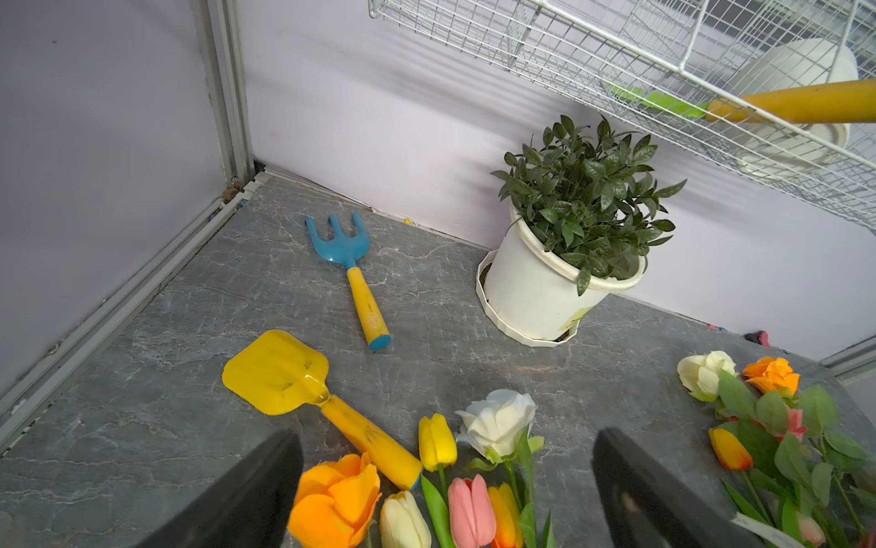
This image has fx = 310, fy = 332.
Q: If the yellow shovel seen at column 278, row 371 and the white rose seen at column 497, row 419 were both pushed leftward across the camera's view, which of the yellow shovel or the white rose seen at column 497, row 419 would be in the lead?
A: the yellow shovel
Q: Of the two sideways gaps around the yellow shovel, is the gap to the left border the larger one?
A: no
